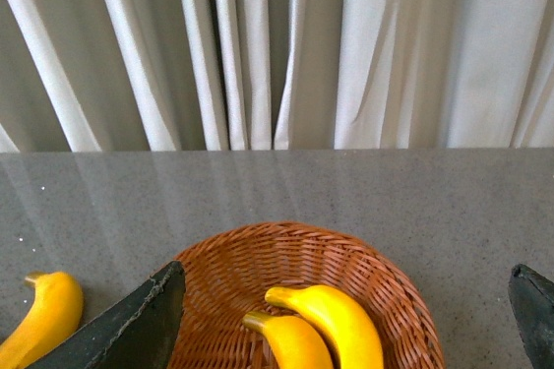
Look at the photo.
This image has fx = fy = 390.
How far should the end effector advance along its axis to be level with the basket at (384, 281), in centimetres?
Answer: 16.8 cm
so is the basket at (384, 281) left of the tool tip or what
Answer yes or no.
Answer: no
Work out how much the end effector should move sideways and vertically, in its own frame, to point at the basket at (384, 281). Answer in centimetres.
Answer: 4.9 cm to the right, 16.3 cm down
